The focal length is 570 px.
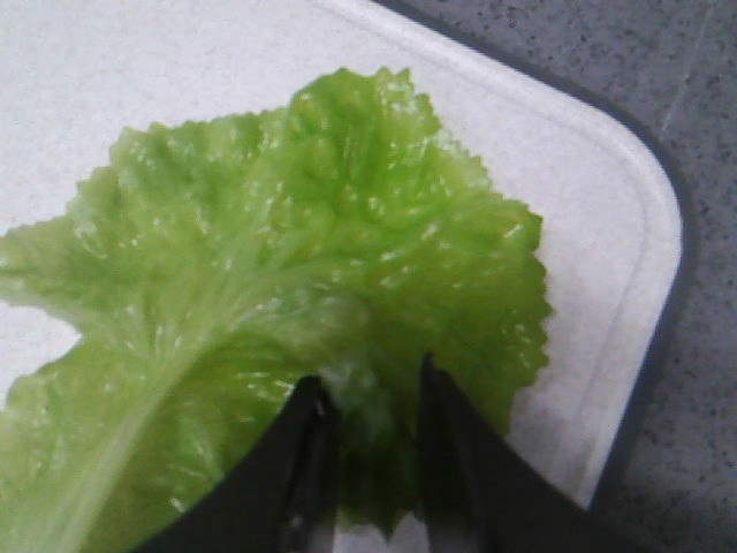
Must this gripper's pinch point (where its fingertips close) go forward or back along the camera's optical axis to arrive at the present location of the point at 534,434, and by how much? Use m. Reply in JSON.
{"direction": "forward", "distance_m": 0.024}

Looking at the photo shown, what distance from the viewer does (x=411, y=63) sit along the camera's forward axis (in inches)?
6.79

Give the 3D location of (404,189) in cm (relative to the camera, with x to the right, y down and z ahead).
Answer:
(1.1, -2.1, 15.8)

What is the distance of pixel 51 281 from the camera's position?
0.460 ft

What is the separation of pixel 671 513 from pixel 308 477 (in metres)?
0.108

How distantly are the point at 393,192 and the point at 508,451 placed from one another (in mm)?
89

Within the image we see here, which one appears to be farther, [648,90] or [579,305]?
[648,90]

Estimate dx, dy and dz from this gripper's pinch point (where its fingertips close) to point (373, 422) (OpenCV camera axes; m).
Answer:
(-0.001, 0.002, 0.003)

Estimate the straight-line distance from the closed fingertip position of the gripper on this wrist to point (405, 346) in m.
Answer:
0.022

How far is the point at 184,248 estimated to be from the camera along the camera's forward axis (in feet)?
0.476

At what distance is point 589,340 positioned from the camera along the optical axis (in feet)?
0.490

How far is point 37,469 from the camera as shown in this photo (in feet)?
0.394

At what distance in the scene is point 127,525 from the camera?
0.113 metres

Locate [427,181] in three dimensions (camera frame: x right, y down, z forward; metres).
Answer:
(0.018, -0.023, 0.159)

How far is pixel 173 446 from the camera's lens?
120 mm

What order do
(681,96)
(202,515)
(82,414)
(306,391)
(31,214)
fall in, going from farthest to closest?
(681,96) → (31,214) → (82,414) → (306,391) → (202,515)

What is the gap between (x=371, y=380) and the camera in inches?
4.77

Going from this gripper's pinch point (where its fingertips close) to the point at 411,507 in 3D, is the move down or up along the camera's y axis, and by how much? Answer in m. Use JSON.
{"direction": "down", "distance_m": 0.021}

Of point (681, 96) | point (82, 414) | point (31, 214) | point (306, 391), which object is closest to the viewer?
point (306, 391)

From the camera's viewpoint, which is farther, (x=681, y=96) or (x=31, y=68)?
(x=681, y=96)

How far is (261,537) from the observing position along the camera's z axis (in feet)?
0.210

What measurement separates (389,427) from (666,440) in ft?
0.263

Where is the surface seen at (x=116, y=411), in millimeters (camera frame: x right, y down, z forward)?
(-54, 32, 125)

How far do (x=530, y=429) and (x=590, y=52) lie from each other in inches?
4.92

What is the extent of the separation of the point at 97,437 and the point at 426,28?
0.146 meters

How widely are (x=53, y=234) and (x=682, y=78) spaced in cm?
19.6
